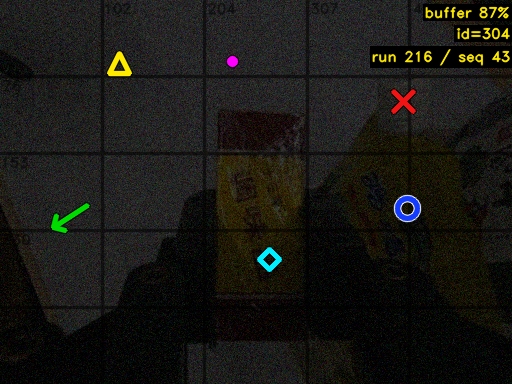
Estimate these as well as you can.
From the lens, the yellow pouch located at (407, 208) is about 6.5 inches away.
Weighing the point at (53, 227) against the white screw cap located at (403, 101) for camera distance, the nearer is the white screw cap located at (403, 101).
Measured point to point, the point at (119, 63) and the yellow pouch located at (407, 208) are 12.7 inches apart.
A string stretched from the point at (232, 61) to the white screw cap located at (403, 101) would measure 10.5 inches.
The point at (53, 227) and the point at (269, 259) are 11.1 inches apart.
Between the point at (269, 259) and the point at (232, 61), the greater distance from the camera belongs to the point at (232, 61).
